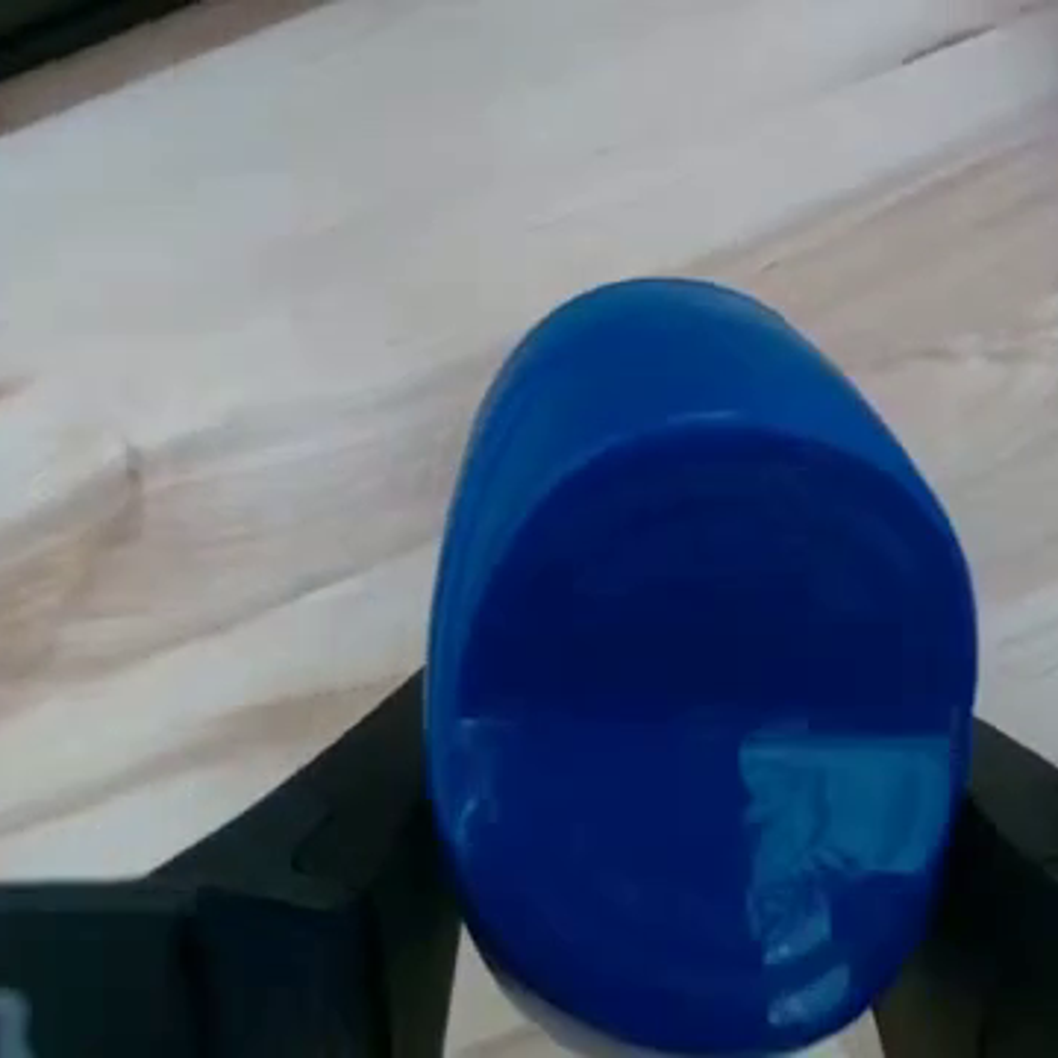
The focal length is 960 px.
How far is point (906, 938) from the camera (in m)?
0.07
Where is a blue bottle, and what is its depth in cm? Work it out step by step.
Pixel: (706, 627)
Edges: (429, 644), (970, 693)
Size in the image = √((970 - 429)² + (693 - 644)²) = 543 px
Actual size ≈ 4.1 cm
Distance = focal length × actual size / size in the image = 960 × 4.1 / 543 = 7.2 cm
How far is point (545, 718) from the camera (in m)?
0.07
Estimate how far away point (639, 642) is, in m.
0.07
